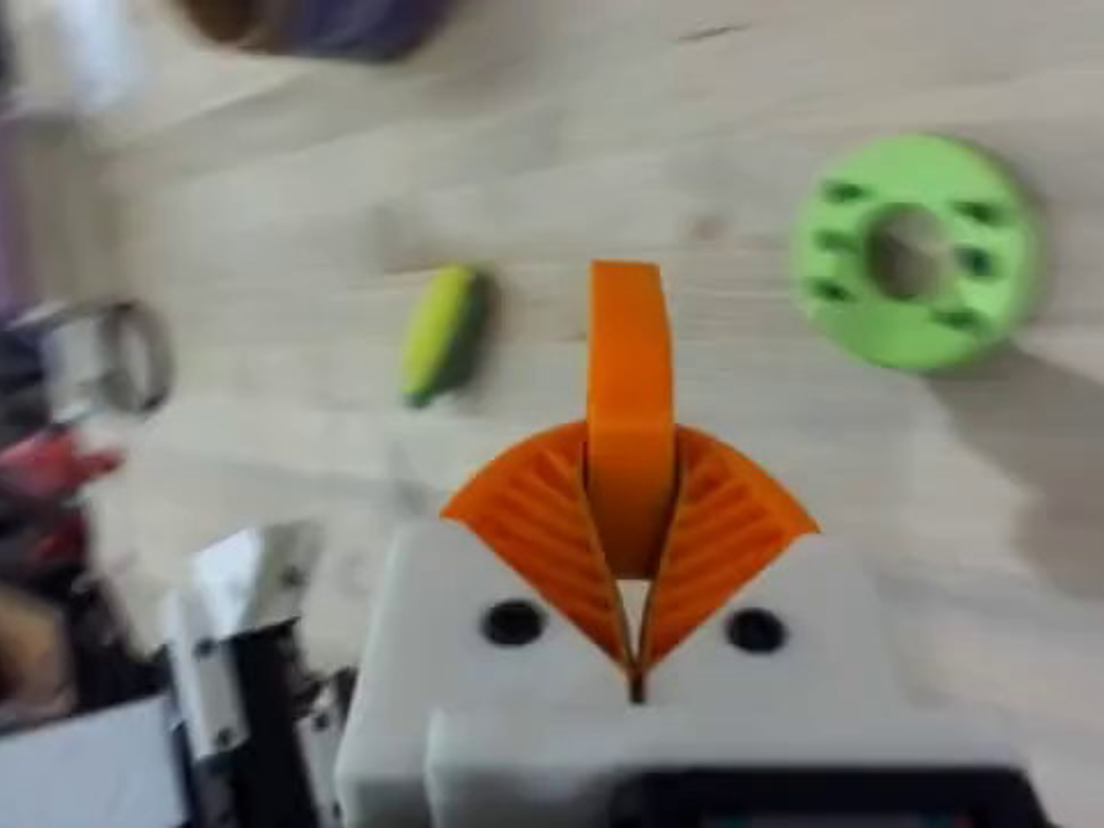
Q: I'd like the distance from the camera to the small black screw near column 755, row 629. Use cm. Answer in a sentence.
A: The distance from the camera to the small black screw near column 755, row 629 is 11.8 centimetres.
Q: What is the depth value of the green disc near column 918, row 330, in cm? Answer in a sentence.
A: From the lens, the green disc near column 918, row 330 is about 32.3 centimetres away.
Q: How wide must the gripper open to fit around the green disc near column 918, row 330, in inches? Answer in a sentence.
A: Side to side, the width of the green disc near column 918, row 330 is about 3.6 inches.
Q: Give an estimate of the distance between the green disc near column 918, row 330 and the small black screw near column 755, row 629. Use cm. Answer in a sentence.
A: Measured point to point, the green disc near column 918, row 330 and the small black screw near column 755, row 629 are 23.4 centimetres apart.
